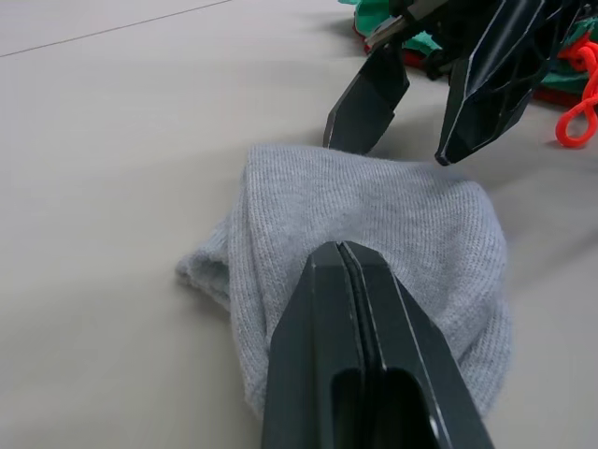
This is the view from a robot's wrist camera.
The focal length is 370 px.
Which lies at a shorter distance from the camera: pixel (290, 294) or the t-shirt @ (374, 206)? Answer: Of pixel (290, 294) and the t-shirt @ (374, 206), the one in front from the camera's view is pixel (290, 294).
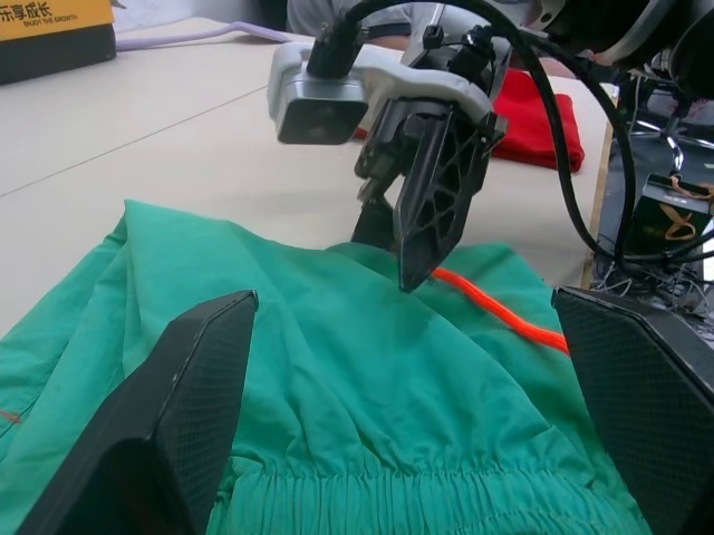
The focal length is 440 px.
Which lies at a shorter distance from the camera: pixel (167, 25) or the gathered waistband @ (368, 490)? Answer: Of pixel (167, 25) and the gathered waistband @ (368, 490), the one in front from the camera's view is the gathered waistband @ (368, 490).
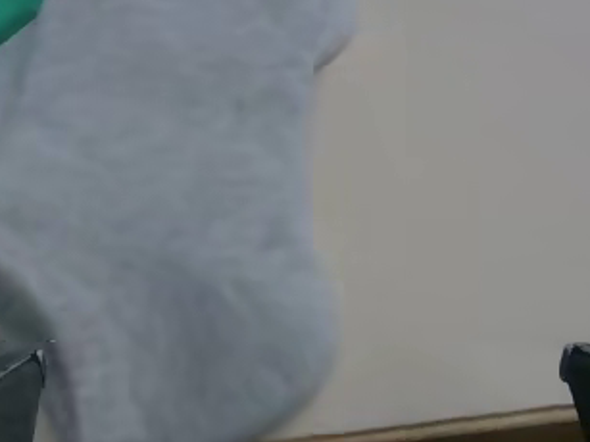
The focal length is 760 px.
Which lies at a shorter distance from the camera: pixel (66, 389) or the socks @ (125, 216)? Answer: Of pixel (66, 389) and the socks @ (125, 216), the one in front from the camera's view is pixel (66, 389).
